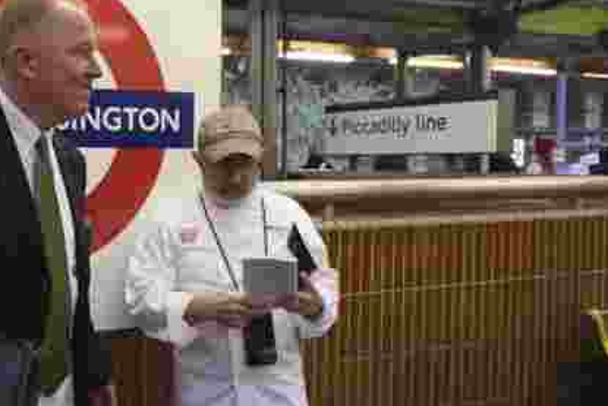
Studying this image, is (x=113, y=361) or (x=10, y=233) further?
(x=113, y=361)

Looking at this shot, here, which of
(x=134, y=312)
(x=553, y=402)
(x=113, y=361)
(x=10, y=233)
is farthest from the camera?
(x=553, y=402)

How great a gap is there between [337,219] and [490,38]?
954cm

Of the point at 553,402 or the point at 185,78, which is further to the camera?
the point at 553,402

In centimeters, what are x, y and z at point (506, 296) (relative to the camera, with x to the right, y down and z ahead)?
(85, 41, 383)

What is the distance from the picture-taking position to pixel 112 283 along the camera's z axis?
2.36 meters

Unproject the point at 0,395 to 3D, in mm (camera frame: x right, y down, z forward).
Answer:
(-508, 321, 1393)

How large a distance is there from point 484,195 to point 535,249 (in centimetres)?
32

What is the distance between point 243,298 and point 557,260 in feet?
7.59

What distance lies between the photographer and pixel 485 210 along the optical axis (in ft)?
13.3

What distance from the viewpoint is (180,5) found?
2.46m

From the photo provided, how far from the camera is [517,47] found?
1436cm

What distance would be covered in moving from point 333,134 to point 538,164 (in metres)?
4.41

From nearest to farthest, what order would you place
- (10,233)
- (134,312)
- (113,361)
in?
(10,233), (134,312), (113,361)

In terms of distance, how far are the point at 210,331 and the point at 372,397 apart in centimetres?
137

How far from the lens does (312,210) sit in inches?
135

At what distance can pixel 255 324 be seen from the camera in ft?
7.16

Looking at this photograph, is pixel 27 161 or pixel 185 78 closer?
pixel 27 161

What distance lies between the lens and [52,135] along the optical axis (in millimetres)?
1764

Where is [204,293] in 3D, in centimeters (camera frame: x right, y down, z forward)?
(-25, 22, 212)

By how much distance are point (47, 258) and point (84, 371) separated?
31 cm

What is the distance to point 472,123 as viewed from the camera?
15.6 ft

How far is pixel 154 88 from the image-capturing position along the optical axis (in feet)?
7.94
